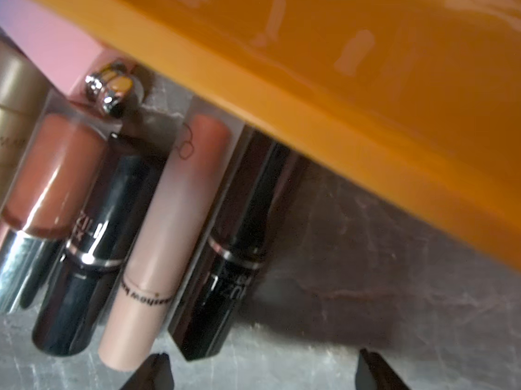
After a left-right flip of the picture, where would the beige tube seen at (197,163) sit relative to the black lipstick seen at (106,227): left or right?
left

To set a cup at the far left of the pair in the image, next to which object should it go, the beige tube seen at (197,163) or the black lipstick seen at (106,227)?
the black lipstick

In standard image coordinates, where y grows downward, which of the beige tube seen at (197,163) or the black lipstick seen at (106,227) has the smaller y value?
the beige tube

